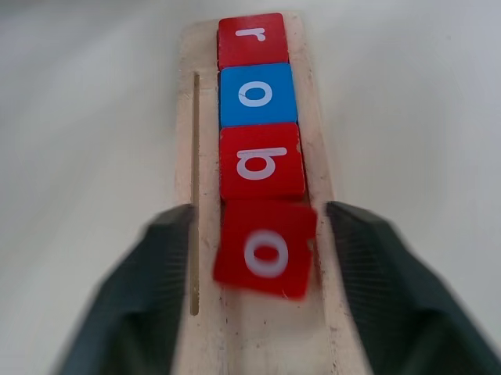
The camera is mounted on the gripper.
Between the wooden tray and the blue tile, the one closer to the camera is the wooden tray.
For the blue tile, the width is three centimetres.
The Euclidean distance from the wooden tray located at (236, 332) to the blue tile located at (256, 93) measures nine centimetres.
